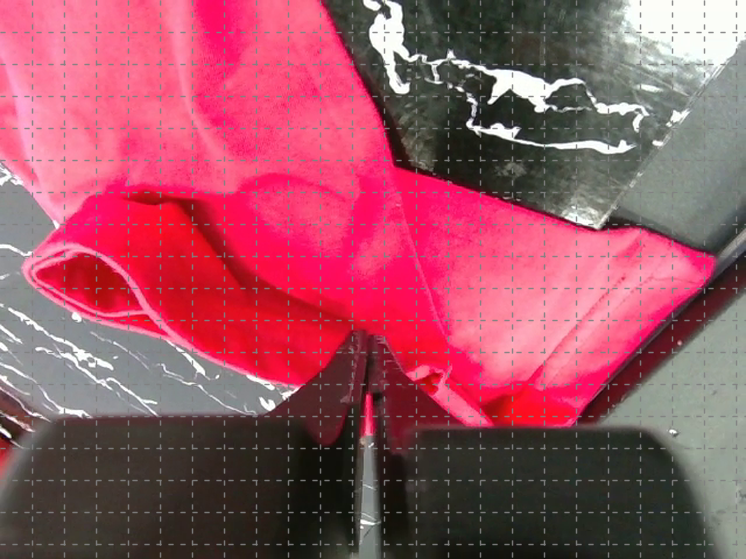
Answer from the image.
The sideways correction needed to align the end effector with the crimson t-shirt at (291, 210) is 0.025 metres to the left.
